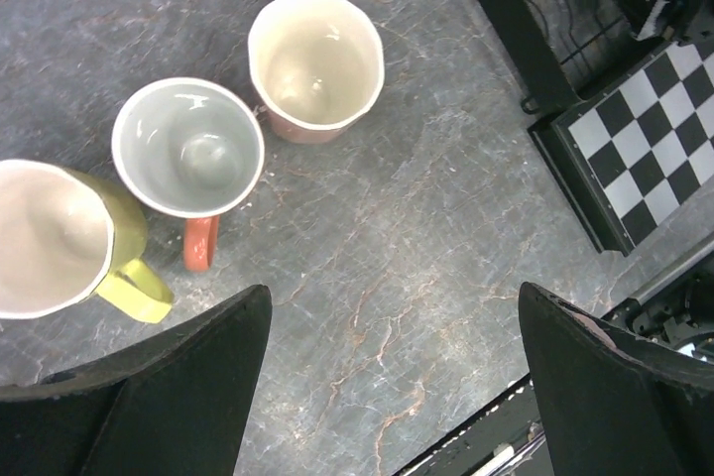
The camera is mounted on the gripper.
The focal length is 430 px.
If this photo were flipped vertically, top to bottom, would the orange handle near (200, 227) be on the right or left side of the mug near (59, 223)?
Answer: right
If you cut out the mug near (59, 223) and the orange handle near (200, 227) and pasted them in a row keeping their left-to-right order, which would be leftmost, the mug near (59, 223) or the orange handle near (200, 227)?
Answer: the mug
